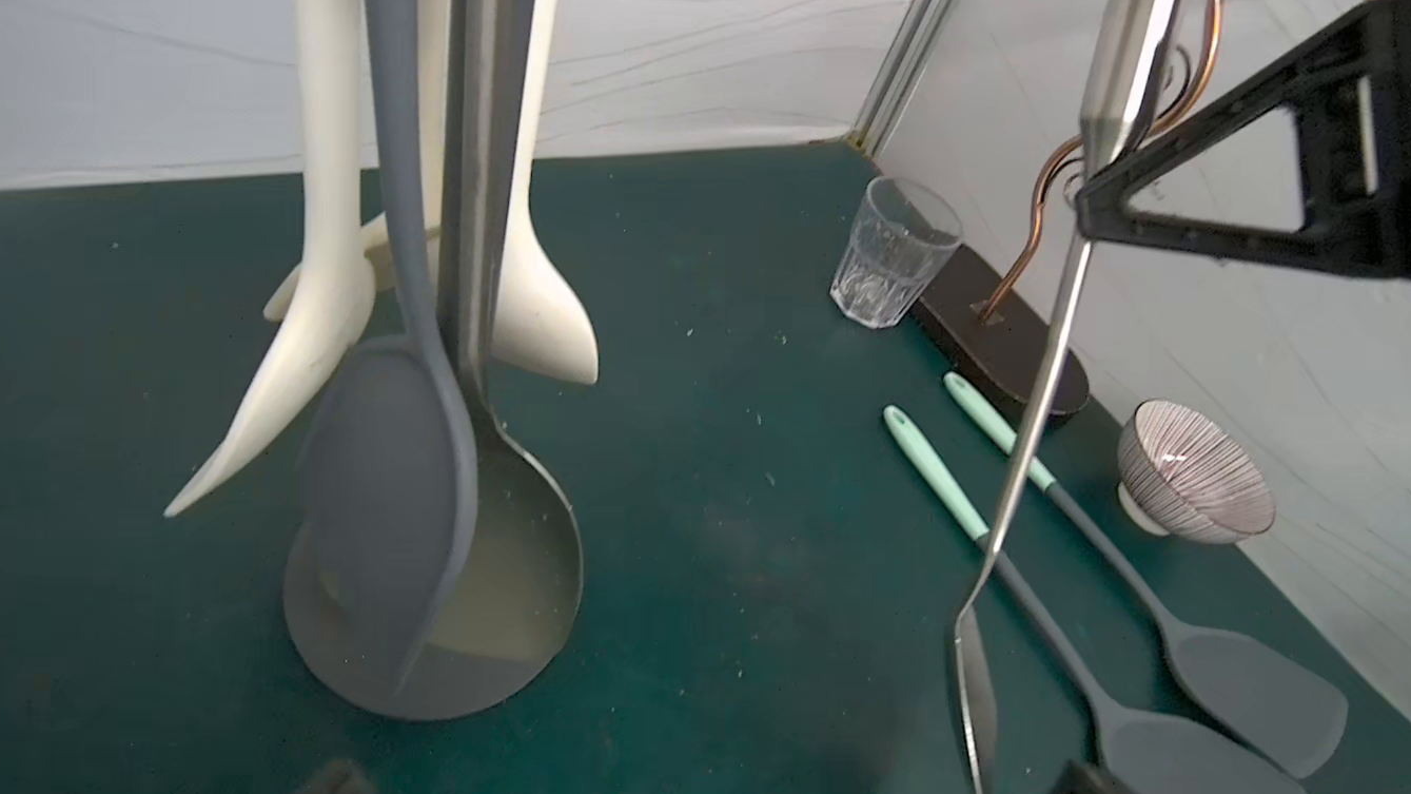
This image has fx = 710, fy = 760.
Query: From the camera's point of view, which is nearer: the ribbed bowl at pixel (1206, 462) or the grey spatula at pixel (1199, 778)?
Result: The grey spatula is closer to the camera.
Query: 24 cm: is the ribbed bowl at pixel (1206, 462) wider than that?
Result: No.
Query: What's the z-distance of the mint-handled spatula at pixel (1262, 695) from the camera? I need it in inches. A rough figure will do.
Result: About 17 in from the camera.
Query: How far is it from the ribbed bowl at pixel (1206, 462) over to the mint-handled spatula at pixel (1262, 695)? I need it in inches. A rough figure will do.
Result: Around 7 in.
